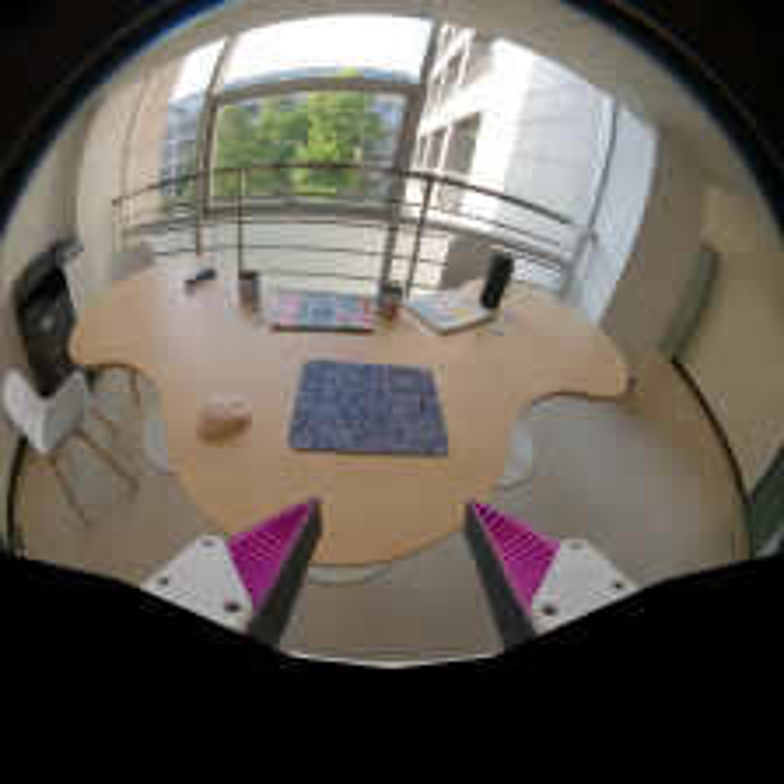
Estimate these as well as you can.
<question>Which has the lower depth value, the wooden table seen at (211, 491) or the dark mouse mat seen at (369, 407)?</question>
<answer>The wooden table</answer>
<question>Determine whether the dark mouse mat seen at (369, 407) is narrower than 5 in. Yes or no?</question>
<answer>No</answer>
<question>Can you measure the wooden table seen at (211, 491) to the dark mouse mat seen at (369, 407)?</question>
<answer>13.7 in</answer>
